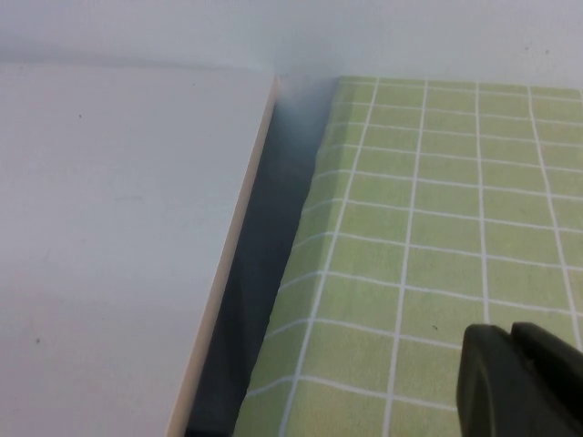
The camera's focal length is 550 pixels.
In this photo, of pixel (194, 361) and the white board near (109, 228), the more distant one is the white board near (109, 228).
